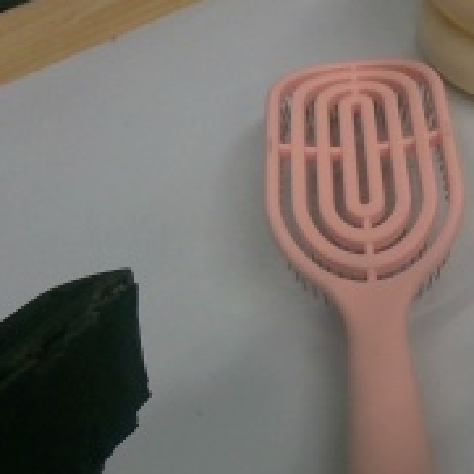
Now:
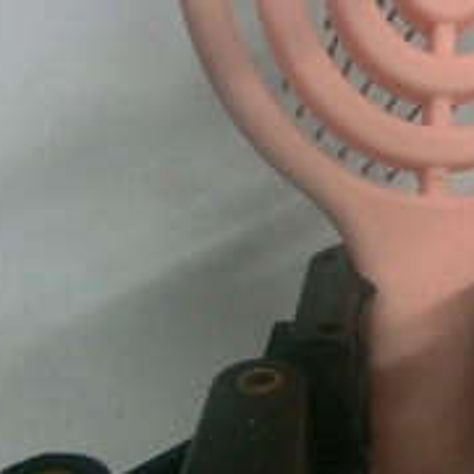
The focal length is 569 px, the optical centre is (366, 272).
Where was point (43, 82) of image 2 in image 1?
[152, 209]
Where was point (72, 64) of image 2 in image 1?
[171, 197]
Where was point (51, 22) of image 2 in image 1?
[159, 176]
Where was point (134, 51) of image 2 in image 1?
[210, 186]
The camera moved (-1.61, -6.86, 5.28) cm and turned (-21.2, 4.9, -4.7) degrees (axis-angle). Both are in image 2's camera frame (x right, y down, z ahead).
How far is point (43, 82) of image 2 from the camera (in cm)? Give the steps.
Match in image 1: (152, 209)
Lens distortion: small
Without the rotation = (152, 209) rotated by (21.2, -4.9, 4.7) degrees = (78, -56)
Shift in y = -56 − 82 = -138 px
Pixels from centre = -56 − 272 = -328 px
Depth = (focal length × move down − pixels from centre × move ahead) / shift = (569 × (-6.86) − (-328) × 5.28) / (-138) = (-3903.34 − (-1731.84)) / (-138) = -2171.5 / (-138) = 15.7 cm
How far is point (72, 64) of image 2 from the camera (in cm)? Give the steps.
Match in image 1: (171, 197)
Lens distortion: small
Without the rotation = (171, 197) rotated by (21.2, -4.9, 4.7) degrees = (100, -69)
Shift in y = -69 − 64 = -133 px
Pixels from centre = -69 − 272 = -341 px
Depth = (focal length × move down − pixels from centre × move ahead) / shift = (569 × (-6.86) − (-341) × 5.28) / (-133) = (-3903.34 − (-1800.48)) / (-133) = -2102.86 / (-133) = 15.8 cm
